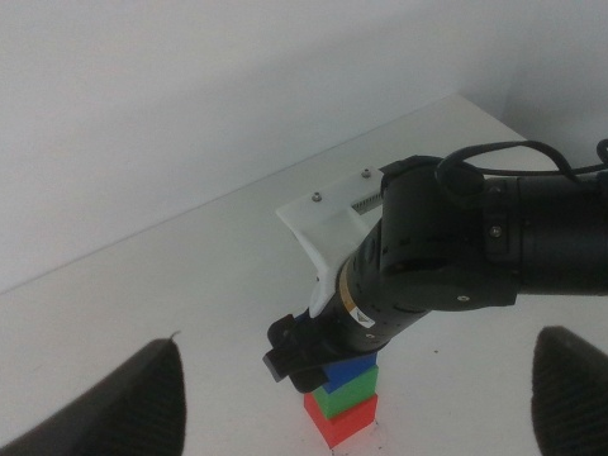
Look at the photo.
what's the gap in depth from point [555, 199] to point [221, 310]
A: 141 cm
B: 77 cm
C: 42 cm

C

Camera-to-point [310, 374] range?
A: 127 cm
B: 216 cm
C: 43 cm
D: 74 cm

C

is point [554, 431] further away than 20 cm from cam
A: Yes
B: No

B

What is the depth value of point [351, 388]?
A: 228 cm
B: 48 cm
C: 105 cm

B

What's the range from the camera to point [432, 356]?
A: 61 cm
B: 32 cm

A

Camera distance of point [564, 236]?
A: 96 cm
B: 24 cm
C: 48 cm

B

